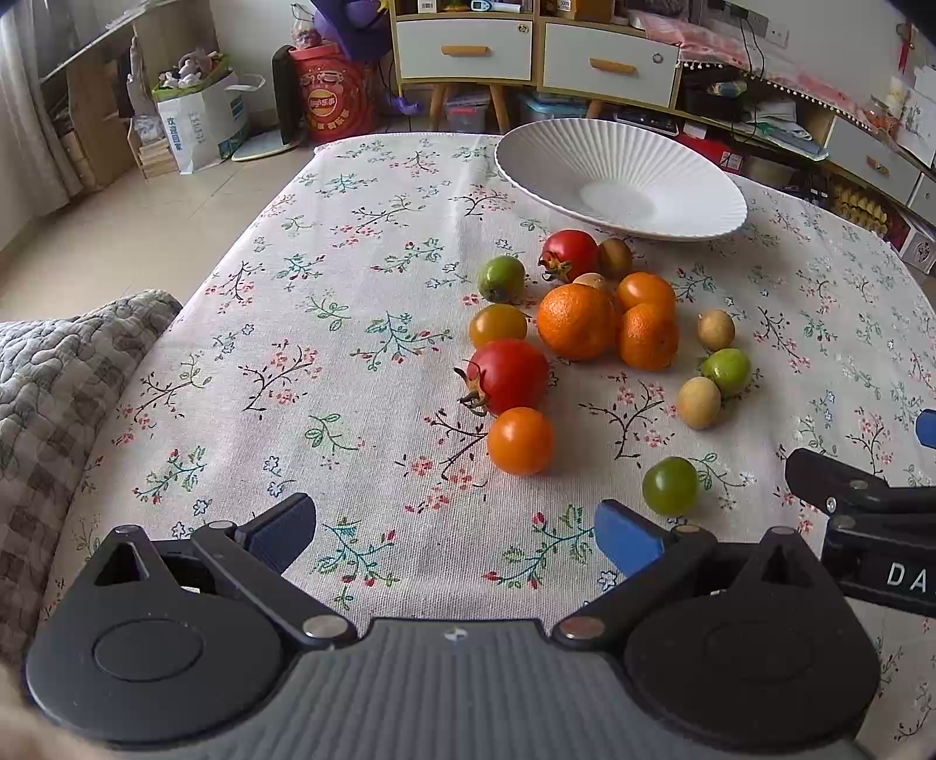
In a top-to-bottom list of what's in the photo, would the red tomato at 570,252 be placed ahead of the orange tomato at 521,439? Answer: Yes.
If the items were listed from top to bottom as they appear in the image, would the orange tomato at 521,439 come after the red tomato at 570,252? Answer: Yes.
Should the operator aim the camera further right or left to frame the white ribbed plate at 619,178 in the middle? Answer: Right.
